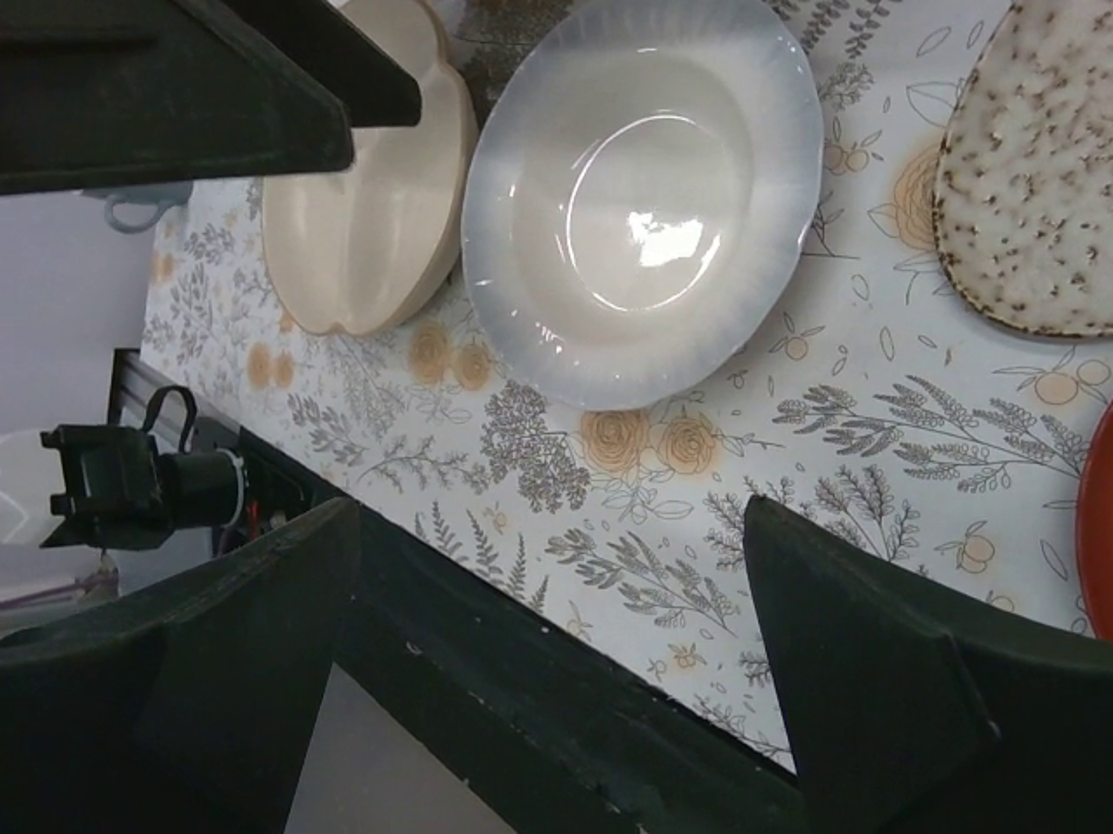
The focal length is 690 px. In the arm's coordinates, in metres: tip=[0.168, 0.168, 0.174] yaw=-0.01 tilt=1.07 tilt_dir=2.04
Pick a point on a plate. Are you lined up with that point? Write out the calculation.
Plate: pixel (644, 181)
Spot straight below the gripper: (816, 480)
Gap right in the image ≈ -0.078 m
Gap up in the image ≈ 0.139 m
Image right, in the arm's axes = (cos(yaw), sin(yaw)) = (cos(-0.01), sin(-0.01)) = (1.000, -0.010)
Image up, in the arm's axes = (-sin(yaw), cos(yaw)) = (0.010, 1.000)
Move = gap right × image right + gap up × image up = -0.078 × (1.000, -0.010) + 0.139 × (0.010, 1.000) = (-0.077, 0.140) m
Goal = tip + move = (0.168, 0.168) + (-0.077, 0.140) = (0.091, 0.308) m
Distance to move = √((-0.077)² + 0.140²) = 0.160 m
Lined up (within 0.02 m)? 0.160 ≥ 0.02, so no
